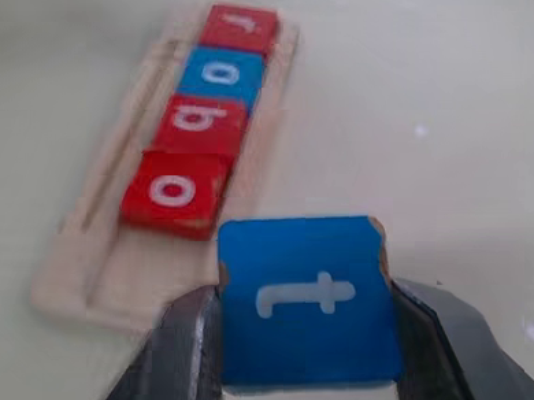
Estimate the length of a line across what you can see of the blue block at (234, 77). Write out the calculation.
Actual size ≈ 3.2 cm
Endpoints: (187, 65), (260, 85)
Size in pixels = √((260 − 187)² + (85 − 65)²) = 76 px
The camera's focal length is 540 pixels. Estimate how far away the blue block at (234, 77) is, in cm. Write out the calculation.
Depth = focal length × actual size ÷ size in pixels = 540 × 3.2 ÷ 76 = 22.7 cm
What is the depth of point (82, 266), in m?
0.181
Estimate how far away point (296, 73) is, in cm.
24.2
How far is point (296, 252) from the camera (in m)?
0.103
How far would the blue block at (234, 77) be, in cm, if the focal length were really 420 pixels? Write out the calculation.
Depth = focal length × actual size ÷ size in pixels = 420 × 3.2 ÷ 76 = 17.7 cm
